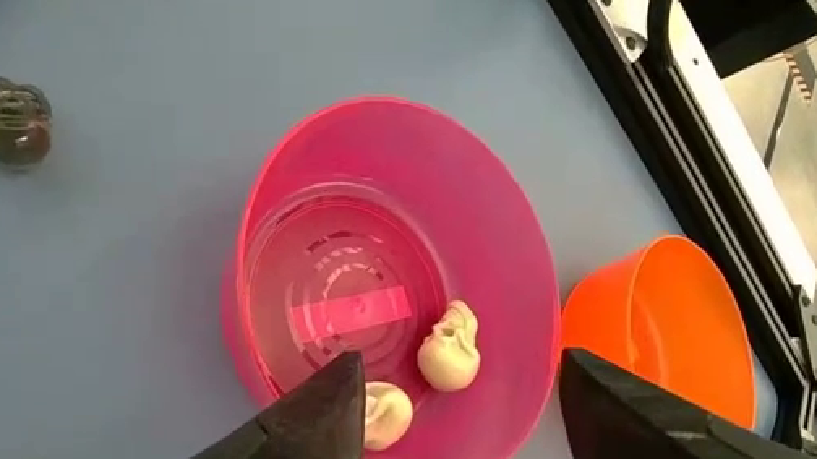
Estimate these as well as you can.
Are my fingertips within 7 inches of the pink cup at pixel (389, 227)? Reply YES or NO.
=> YES
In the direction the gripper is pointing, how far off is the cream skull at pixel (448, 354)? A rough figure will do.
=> Looks like 3 inches.
